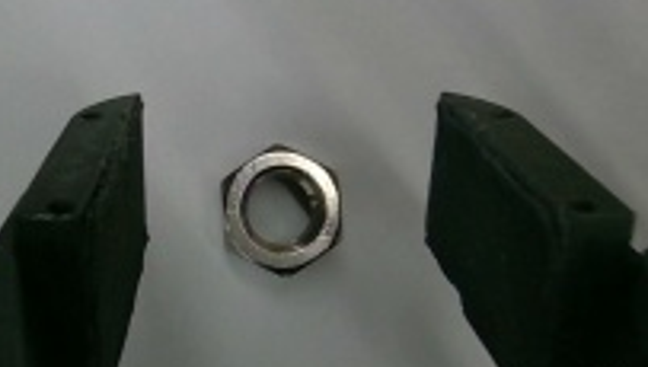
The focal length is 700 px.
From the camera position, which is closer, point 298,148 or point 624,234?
point 624,234

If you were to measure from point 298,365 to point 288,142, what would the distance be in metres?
0.042

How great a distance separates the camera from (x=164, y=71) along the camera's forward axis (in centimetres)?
13.1

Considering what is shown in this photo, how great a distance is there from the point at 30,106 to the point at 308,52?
0.055m

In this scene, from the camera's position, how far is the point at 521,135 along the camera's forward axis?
91 millimetres

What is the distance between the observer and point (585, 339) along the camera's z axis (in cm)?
7.8

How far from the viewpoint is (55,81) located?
5.03 inches

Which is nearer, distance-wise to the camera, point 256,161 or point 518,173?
point 518,173

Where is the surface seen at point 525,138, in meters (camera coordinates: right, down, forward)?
(0.025, -0.006, 0.090)

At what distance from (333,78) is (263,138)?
0.060ft

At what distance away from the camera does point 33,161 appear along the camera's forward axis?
0.416ft

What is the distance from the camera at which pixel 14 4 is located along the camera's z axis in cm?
12.7

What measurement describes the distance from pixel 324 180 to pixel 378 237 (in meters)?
0.018

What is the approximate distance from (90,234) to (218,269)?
0.063 metres

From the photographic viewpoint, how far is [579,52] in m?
0.144

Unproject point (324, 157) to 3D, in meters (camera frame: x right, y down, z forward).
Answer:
(0.000, -0.005, 0.135)

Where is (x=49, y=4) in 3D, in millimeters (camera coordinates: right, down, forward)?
(-54, -35, 128)

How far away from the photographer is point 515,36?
0.466ft

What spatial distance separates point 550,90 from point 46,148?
99 mm

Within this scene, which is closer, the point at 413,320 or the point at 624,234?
the point at 624,234

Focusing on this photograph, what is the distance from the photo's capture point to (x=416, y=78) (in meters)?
0.139
